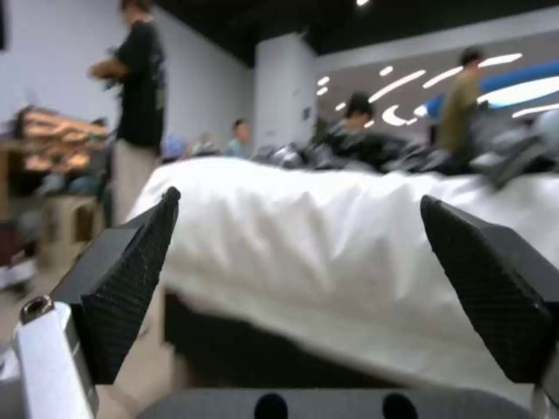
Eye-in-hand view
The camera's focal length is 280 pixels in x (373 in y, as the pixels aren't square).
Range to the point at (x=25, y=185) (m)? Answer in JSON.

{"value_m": 2.150}

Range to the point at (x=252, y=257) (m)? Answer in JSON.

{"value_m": 0.464}

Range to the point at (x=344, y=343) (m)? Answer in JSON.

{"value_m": 0.392}

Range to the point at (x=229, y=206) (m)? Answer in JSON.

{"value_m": 0.510}

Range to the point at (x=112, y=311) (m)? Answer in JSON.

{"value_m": 0.076}

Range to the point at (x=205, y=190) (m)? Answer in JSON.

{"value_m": 0.558}

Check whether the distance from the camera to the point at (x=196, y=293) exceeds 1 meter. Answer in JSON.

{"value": false}

